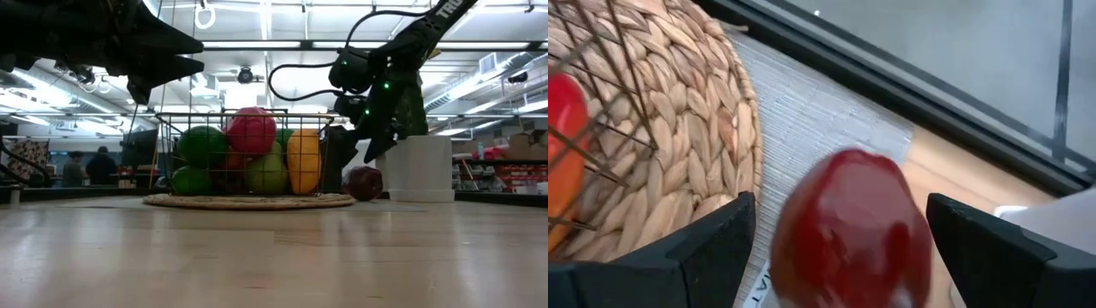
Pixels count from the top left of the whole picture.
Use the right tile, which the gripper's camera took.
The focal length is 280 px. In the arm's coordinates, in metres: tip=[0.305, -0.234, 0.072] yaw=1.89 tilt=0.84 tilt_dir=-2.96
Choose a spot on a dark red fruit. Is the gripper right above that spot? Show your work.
Dark red fruit: at (852, 231)
Spot straight below the gripper: (839, 211)
Gap right in the picture ≈ 0.004 m
Gap up in the picture ≈ -0.009 m
Picture right, in the arm's axes = (cos(yaw), sin(yaw)) = (cos(1.89), sin(1.89)) = (-0.314, 0.949)
Picture up, in the arm's axes = (-sin(yaw), cos(yaw)) = (-0.949, -0.314)
Move = gap right × picture right + gap up × picture up = 0.004 × (-0.314, 0.949) + (-0.009) × (-0.949, -0.314) = (0.007, 0.007) m
Goal = tip + move = (0.305, -0.234) + (0.007, 0.007) = (0.312, -0.227) m
Length of the move = √(0.007² + 0.007²) = 0.010 m
Lined up (within 0.02 m)? 0.010 < 0.02, so yes
